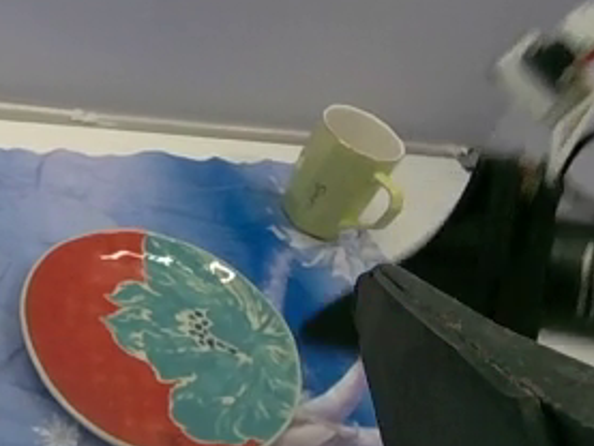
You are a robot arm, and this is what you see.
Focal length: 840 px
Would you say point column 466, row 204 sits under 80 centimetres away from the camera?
Yes.
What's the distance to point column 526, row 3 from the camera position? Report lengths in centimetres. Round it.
Approx. 99 centimetres.
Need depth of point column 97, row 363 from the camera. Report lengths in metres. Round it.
Approx. 0.57 metres.
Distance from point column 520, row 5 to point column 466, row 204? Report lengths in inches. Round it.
Approx. 26 inches.
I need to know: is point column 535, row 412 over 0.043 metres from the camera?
Yes.
